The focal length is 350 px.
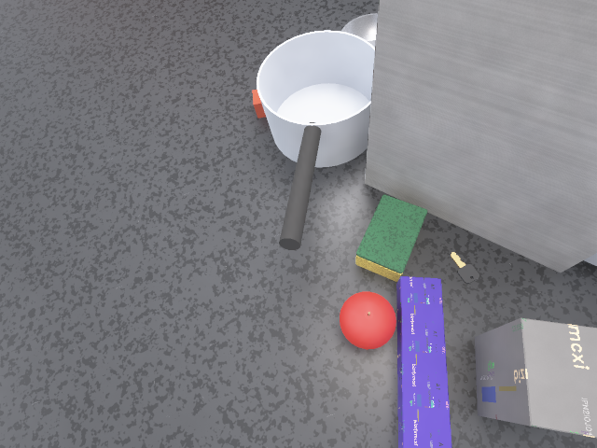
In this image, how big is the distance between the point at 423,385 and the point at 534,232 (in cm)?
20.2

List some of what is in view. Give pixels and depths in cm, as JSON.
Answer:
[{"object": "pot", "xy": [316, 94], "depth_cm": 57.4}, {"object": "key", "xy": [465, 270], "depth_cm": 42.6}, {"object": "sponge", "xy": [390, 237], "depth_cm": 41.6}, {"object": "box", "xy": [539, 375], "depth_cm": 27.1}]

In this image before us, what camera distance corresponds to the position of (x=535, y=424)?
0.849 feet

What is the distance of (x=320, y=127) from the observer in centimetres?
43.5

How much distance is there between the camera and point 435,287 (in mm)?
389

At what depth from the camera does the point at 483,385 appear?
35.6 cm

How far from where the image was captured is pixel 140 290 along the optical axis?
0.472m

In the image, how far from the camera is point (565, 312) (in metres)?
0.396

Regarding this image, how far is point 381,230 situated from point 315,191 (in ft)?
0.398

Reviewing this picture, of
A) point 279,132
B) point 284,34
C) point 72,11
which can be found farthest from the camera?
point 72,11

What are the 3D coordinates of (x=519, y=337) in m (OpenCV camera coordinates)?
(0.181, 0.093, 0.290)

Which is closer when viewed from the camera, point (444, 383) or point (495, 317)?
point (444, 383)

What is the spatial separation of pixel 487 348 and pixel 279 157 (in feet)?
1.190

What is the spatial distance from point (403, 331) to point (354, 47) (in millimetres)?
389

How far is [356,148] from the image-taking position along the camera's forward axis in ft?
1.638

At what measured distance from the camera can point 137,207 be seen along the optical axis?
52.9 cm

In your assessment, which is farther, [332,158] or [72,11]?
[72,11]

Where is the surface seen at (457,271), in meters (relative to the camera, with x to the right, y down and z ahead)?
(0.193, 0.057, 0.429)
